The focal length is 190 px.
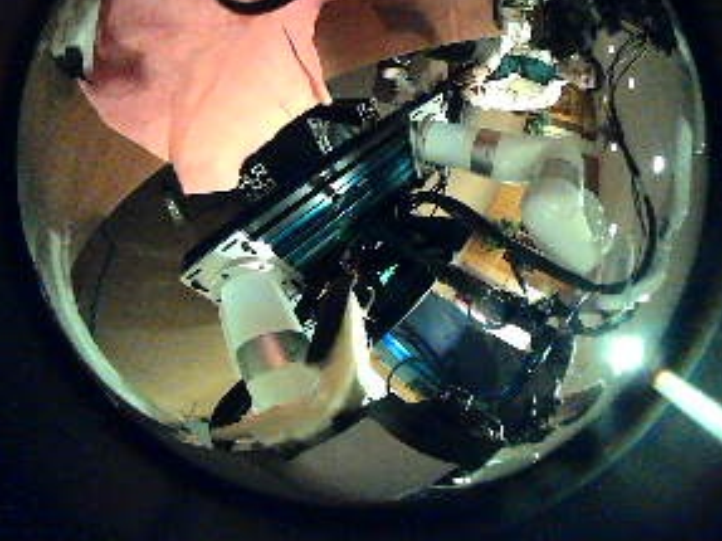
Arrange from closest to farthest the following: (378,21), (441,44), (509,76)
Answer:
(378,21), (441,44), (509,76)

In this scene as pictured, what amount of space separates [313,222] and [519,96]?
1.193 metres

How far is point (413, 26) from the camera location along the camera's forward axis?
0.098 meters

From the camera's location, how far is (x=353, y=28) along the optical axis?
0.268 ft

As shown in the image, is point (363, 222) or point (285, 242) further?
point (363, 222)

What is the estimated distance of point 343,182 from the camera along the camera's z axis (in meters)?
0.283

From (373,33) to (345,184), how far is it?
0.229m

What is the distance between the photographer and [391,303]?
34.9cm

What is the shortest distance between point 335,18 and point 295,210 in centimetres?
25.6

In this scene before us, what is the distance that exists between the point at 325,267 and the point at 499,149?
1.248 feet

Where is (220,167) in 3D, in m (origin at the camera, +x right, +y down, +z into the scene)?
(-0.120, -0.070, 0.121)

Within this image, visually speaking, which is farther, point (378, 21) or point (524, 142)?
point (524, 142)

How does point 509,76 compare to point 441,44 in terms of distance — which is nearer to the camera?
point 441,44

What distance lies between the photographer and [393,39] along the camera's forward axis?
4.16 inches

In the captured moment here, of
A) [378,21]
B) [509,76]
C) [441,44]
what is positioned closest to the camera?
[378,21]

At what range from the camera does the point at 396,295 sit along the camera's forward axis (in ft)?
1.160

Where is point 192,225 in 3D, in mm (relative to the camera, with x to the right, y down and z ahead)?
(-792, -104, 729)

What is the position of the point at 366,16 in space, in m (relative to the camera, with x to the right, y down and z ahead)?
(0.005, -0.252, 0.072)

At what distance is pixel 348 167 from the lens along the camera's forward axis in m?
0.275

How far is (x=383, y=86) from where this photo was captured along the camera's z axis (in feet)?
2.391

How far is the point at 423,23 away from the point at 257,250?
0.425 m

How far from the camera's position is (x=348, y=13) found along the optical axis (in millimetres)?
65

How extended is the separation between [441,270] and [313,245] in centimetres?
20.8
